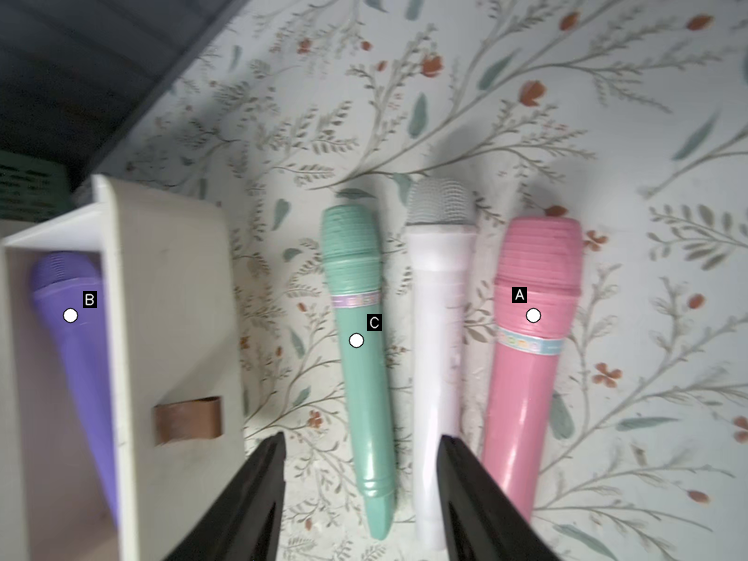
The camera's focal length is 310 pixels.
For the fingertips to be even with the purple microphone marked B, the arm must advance 0.14 m.
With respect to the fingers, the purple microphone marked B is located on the left.
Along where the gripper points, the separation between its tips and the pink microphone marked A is 0.08 m.
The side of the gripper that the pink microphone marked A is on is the right.
